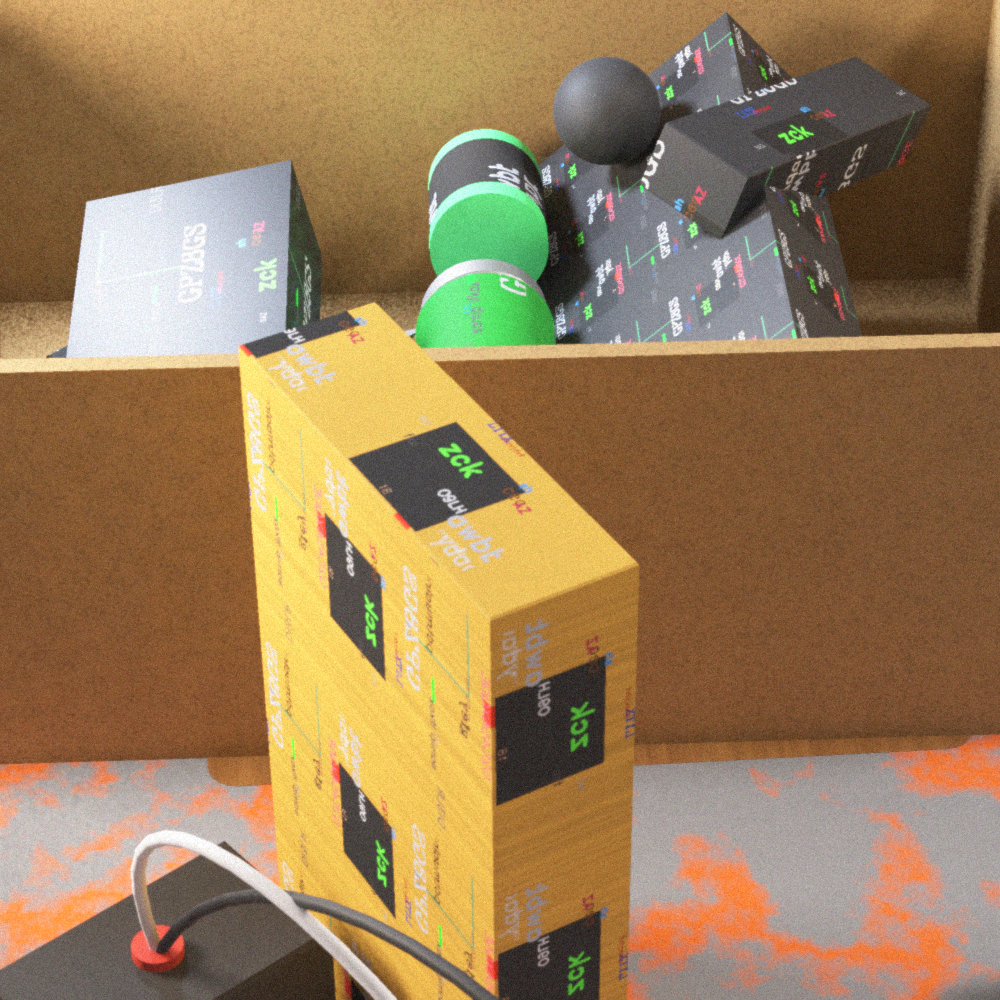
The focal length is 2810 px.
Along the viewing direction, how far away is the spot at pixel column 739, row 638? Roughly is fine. about 1.3 m
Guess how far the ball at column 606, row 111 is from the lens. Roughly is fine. about 1.4 m
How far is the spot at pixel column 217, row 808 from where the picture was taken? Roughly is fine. about 1.3 m
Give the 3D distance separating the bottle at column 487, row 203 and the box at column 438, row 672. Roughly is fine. about 0.5 m
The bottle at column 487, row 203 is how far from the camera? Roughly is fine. about 1.4 m
